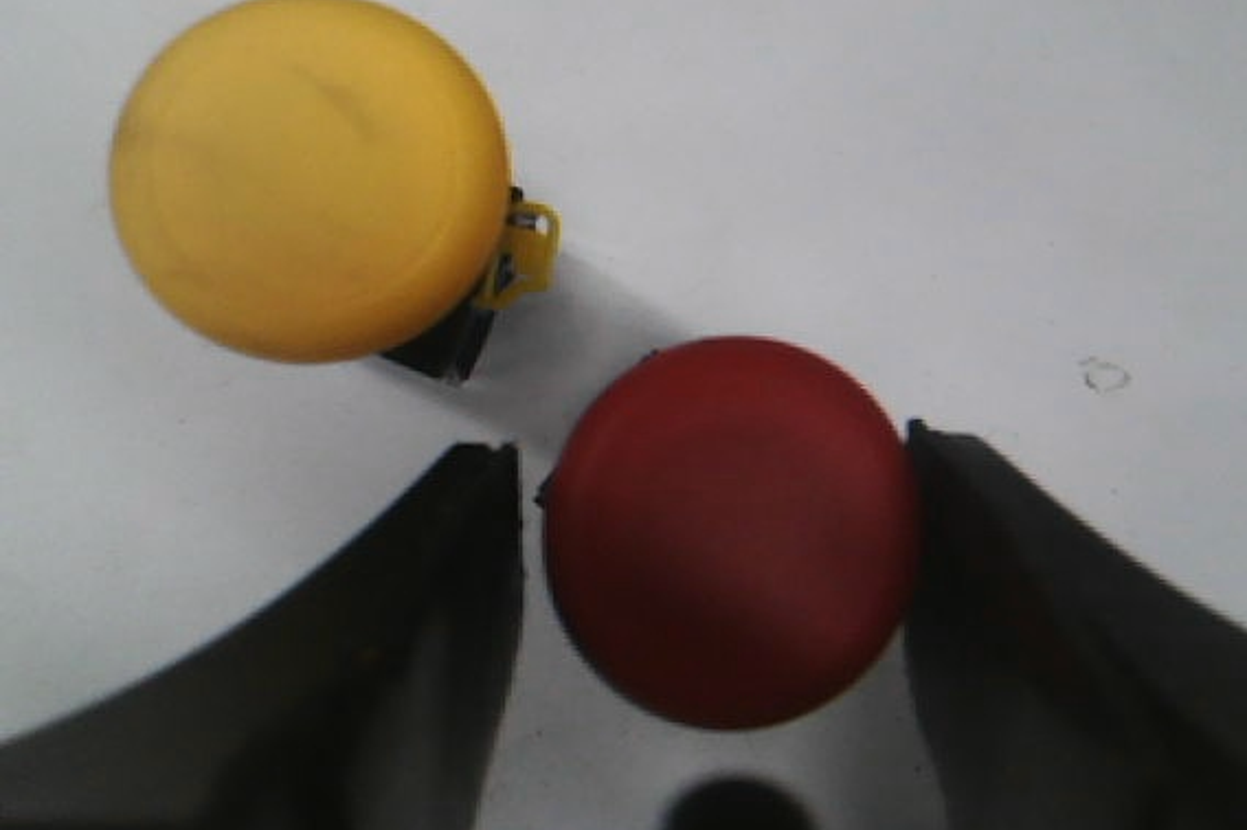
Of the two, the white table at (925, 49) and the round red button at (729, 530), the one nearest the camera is the round red button.
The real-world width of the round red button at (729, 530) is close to 0.038m.
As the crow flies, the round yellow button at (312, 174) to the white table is 0.127m.
